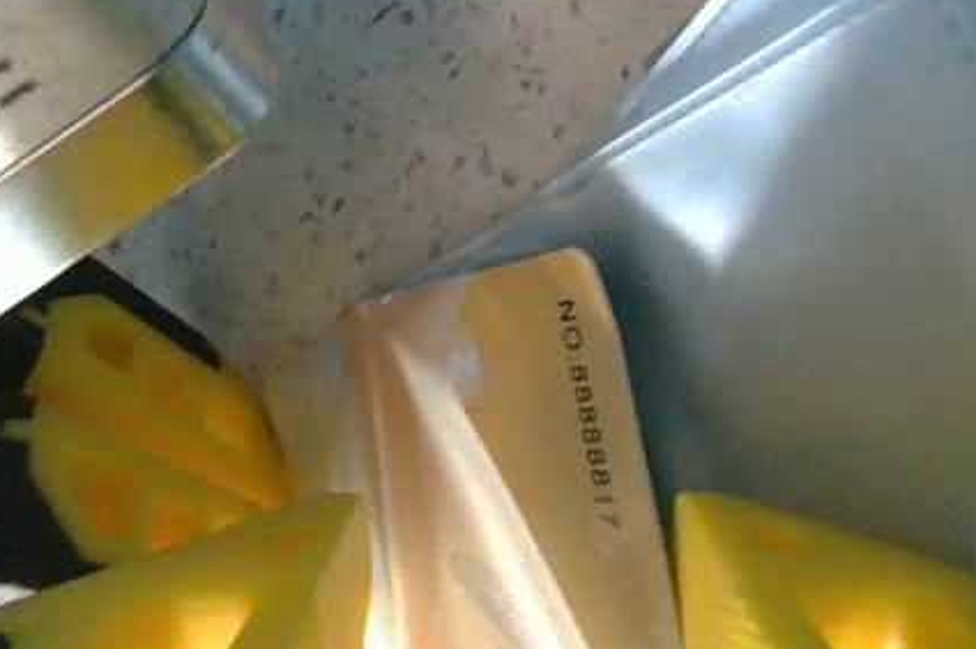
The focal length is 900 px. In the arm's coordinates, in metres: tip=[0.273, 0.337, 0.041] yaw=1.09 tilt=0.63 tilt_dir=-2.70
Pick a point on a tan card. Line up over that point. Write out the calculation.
Tan card: at (514, 551)
Where the gripper would land: (559, 504)
Gap right in the image ≈ -0.007 m
Gap up in the image ≈ -0.007 m
Image right, in the arm's axes = (cos(yaw), sin(yaw)) = (cos(1.09), sin(1.09)) = (0.462, 0.887)
Image up, in the arm's axes = (-sin(yaw), cos(yaw)) = (-0.887, 0.462)
Move = gap right × image right + gap up × image up = -0.007 × (0.462, 0.887) + (-0.007) × (-0.887, 0.462) = (0.003, -0.009) m
New position = tip + move = (0.273, 0.337) + (0.003, -0.009) = (0.276, 0.328) m
Length of the move = √(0.003² + (-0.009)²) = 0.009 m
Lined up to begin with (within 0.02 m)? 0.009 < 0.02, so yes
